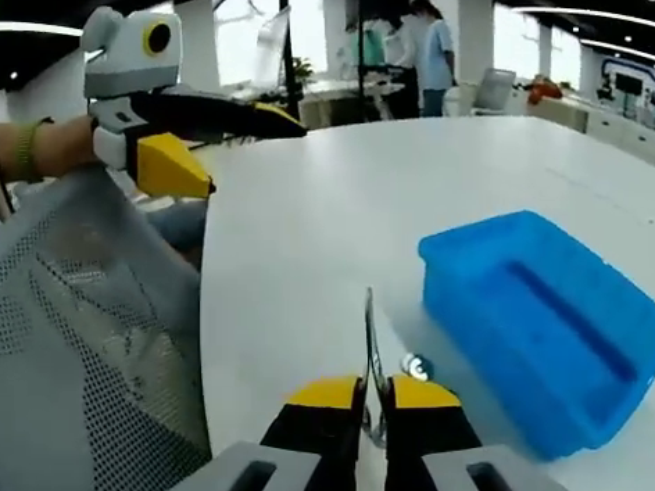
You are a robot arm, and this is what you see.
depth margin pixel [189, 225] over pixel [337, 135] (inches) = 10
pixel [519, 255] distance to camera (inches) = 8
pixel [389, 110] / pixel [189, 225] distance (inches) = 69
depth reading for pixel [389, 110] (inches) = 80
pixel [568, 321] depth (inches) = 6
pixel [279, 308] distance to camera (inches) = 9
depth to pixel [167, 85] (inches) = 7
